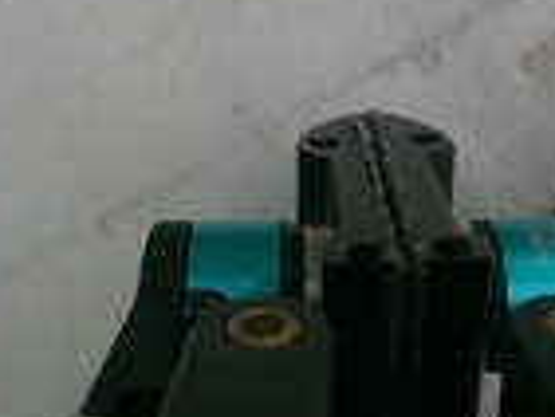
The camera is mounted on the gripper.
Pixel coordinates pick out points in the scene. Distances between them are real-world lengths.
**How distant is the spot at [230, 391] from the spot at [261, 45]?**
Close to 6.7 cm.

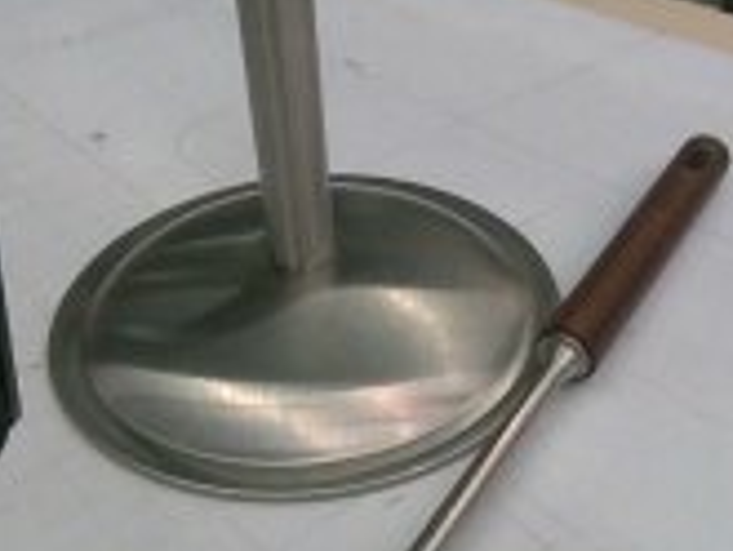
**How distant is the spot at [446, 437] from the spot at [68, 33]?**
Close to 34.1 cm.

